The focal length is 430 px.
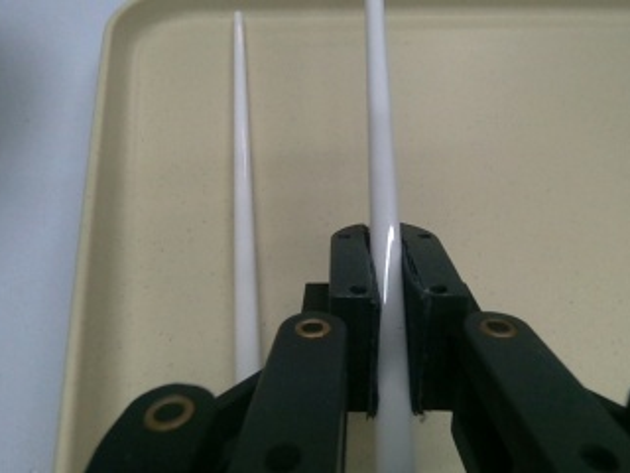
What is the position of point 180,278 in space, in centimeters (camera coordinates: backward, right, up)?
(-12.0, -3.7, -1.2)

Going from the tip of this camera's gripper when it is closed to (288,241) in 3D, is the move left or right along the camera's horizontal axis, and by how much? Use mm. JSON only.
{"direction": "left", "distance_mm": 23}

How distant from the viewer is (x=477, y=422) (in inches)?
2.59

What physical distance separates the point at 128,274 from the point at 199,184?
0.037m

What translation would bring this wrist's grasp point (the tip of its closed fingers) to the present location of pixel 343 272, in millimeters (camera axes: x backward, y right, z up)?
(31, -10, 1)

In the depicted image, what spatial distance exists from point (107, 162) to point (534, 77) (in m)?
0.181

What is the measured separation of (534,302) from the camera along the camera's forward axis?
126 millimetres

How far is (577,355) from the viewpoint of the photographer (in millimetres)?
118

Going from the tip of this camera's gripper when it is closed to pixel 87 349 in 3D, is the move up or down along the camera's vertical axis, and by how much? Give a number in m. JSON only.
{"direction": "down", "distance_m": 0.019}

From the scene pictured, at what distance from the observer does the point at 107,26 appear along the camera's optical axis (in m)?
0.165

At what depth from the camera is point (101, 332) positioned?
0.107 metres

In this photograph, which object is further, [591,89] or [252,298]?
[591,89]

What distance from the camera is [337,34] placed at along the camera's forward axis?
195 millimetres

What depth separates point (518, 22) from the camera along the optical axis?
8.50 inches

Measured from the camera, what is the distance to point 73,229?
13.0 cm

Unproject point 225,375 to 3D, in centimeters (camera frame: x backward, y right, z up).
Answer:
(-10.7, -2.2, -3.4)

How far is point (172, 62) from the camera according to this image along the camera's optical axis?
0.173 meters

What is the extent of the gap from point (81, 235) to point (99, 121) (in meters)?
0.044

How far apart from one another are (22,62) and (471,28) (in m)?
0.198

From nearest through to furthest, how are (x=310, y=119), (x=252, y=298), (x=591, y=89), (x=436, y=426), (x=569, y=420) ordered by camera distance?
(x=569, y=420) < (x=436, y=426) < (x=252, y=298) < (x=310, y=119) < (x=591, y=89)

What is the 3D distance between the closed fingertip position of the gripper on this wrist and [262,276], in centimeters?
3.2

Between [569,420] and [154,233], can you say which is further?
[154,233]

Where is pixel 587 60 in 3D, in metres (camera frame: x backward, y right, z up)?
(-0.203, 0.135, 0.087)

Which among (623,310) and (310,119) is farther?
(310,119)

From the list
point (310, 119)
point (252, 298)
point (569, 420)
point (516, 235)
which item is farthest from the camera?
point (310, 119)

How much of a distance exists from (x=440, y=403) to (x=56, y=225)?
0.118 metres

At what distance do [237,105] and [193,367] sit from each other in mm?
96
